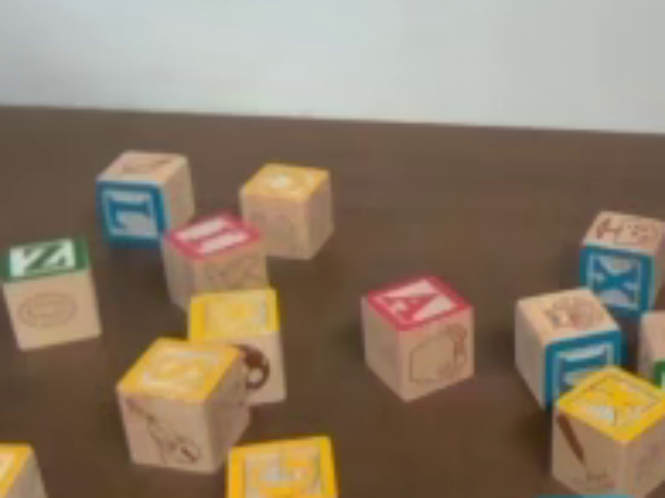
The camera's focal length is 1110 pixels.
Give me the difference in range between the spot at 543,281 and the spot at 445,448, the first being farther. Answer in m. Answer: Close to 0.095 m.
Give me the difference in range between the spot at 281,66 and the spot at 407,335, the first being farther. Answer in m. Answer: Close to 0.248 m.
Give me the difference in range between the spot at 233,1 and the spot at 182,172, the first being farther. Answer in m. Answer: Close to 0.095 m.
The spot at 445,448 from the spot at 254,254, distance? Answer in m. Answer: That's roughly 0.125 m.
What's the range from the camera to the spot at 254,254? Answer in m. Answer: Close to 0.468 m.
